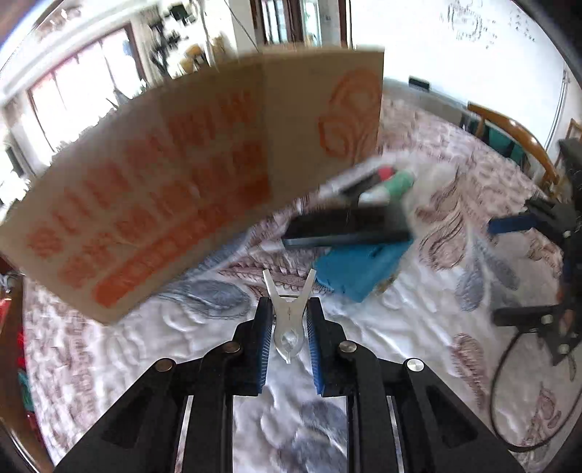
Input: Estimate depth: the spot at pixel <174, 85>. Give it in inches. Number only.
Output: 2.9
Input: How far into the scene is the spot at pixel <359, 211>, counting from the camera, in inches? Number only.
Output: 6.2
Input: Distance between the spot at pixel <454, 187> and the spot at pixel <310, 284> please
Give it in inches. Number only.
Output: 8.7
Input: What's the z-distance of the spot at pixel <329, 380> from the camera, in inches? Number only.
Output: 2.6
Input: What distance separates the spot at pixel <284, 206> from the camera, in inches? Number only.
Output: 7.5
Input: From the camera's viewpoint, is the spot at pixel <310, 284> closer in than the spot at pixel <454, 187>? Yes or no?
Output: yes
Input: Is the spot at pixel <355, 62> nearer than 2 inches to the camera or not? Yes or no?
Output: no
